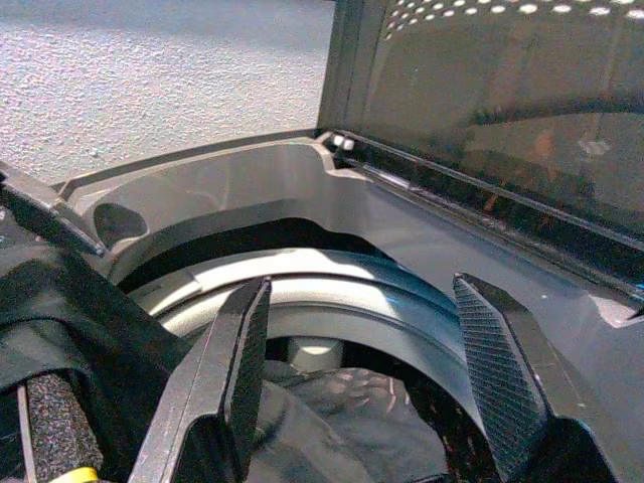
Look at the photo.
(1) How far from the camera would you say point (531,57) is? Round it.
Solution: Roughly 0.28 meters.
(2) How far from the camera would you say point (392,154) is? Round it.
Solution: Roughly 0.39 meters.
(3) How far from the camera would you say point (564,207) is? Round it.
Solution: Roughly 0.28 meters.
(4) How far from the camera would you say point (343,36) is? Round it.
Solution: Roughly 0.42 meters.
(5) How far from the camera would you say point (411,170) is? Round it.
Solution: Roughly 0.37 meters.
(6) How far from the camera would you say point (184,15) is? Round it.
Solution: Roughly 0.37 meters.
